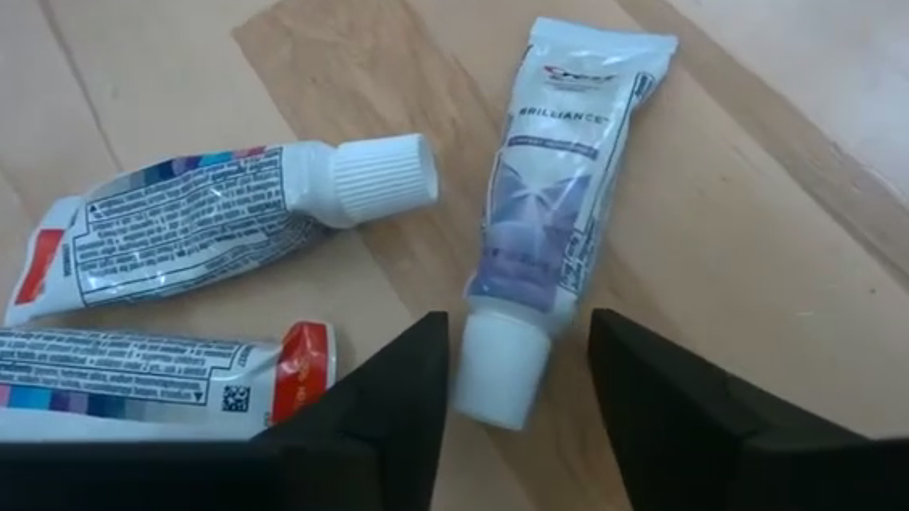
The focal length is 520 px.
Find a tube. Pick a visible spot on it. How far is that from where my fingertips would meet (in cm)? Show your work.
Where the fingertips would meet: pixel (526, 325), depth ≈ 11.0 cm
Tube: pixel (593, 70), depth ≈ 12.2 cm
Forward = object depth − fingertip depth = 12.2 − 11.0 = 1.2 cm
Right of the fingertips ≈ 1.7 cm
Down from the fingertips ≈ -5.7 cm
Straight-line distance = √(forward² + right² + down²) = √(1.2² + 1.7² + (-5.7)²) = 6.1 cm
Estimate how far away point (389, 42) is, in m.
0.146
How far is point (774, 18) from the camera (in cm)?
13.9
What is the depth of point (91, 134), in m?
0.143
